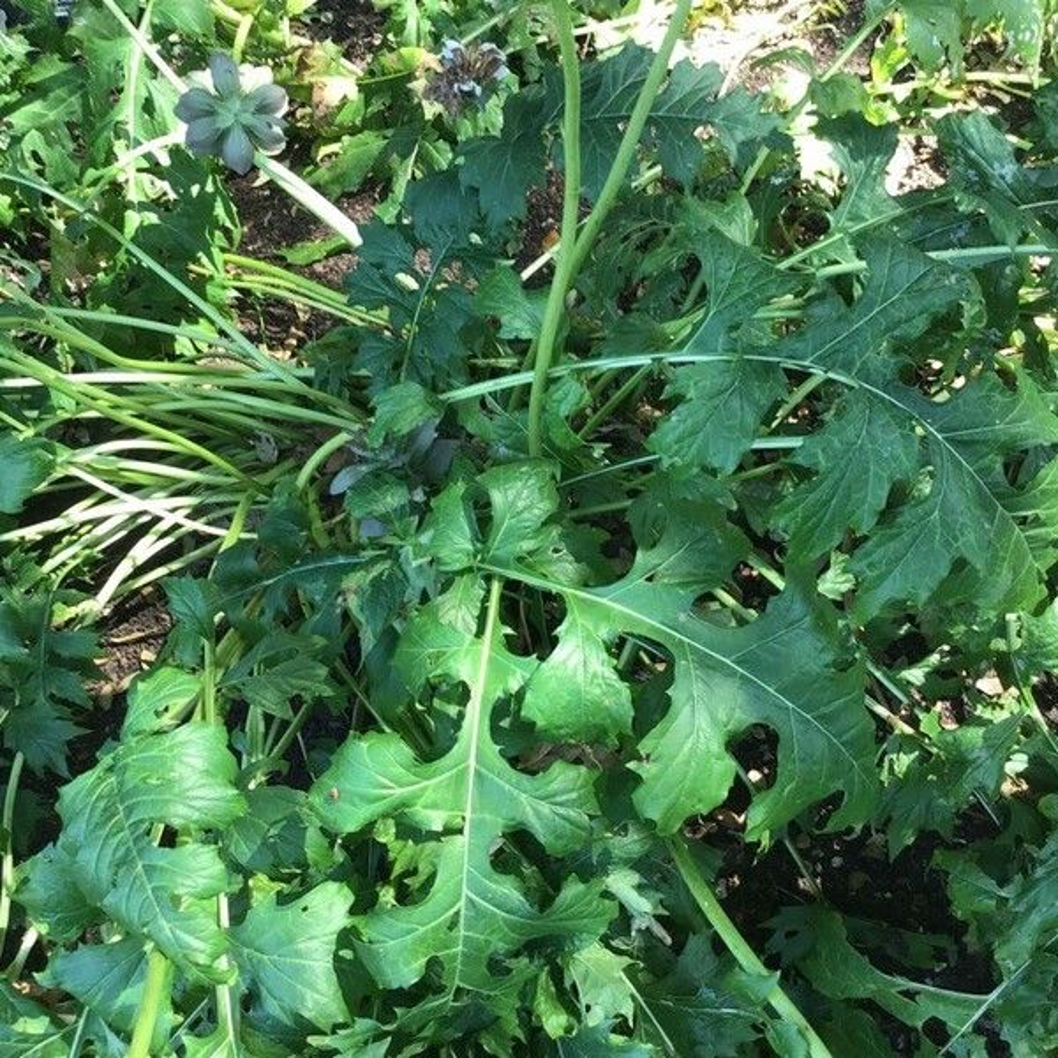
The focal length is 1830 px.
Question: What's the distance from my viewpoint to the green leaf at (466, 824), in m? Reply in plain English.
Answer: The z-distance from the camera to the green leaf at (466, 824) is 1.19 m.

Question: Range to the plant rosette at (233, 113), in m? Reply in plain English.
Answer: From where the picture was taken, the plant rosette at (233, 113) is about 1.42 m away.

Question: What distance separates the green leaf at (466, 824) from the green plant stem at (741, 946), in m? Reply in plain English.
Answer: The green leaf at (466, 824) and the green plant stem at (741, 946) are 0.23 m apart.

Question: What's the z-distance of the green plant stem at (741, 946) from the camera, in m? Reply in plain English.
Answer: The green plant stem at (741, 946) is at a depth of 1.27 m.

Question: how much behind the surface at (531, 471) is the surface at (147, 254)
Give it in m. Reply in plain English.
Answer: Compared with the surface at (531, 471), the surface at (147, 254) is farther from the lens by 0.26 m.

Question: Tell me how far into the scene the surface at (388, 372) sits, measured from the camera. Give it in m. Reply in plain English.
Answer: The camera is separated from the surface at (388, 372) by 1.36 m.

